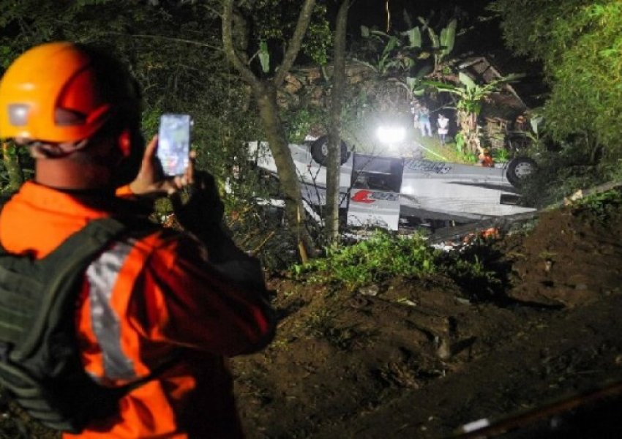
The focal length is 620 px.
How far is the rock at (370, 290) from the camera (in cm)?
588.7
